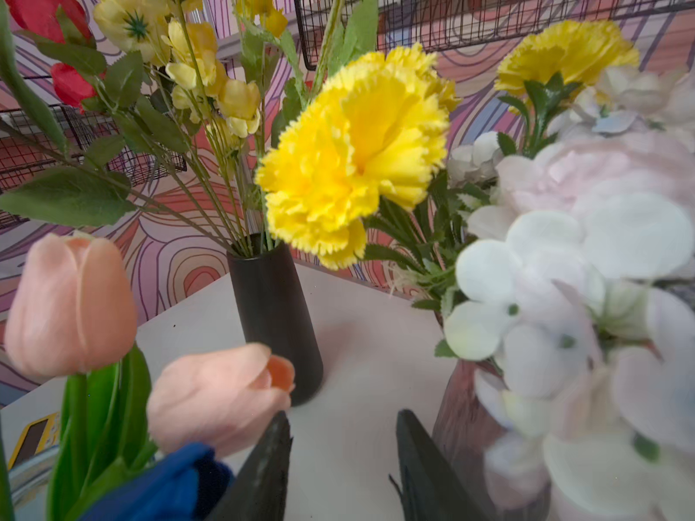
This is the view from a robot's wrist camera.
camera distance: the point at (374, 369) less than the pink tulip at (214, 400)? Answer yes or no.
No

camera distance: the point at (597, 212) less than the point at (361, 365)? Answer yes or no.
Yes

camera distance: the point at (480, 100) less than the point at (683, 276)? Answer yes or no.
No

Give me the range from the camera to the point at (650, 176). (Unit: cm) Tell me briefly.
8.7 centimetres, roughly.

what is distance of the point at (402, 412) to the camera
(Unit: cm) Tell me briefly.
Maybe 9.9 centimetres.

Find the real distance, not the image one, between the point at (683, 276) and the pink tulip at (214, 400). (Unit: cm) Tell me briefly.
About 13.2 centimetres, straight-line.

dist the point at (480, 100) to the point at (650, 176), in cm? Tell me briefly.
I get 38.7 centimetres.

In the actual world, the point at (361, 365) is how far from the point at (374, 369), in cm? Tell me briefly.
Looks like 2.2 centimetres.

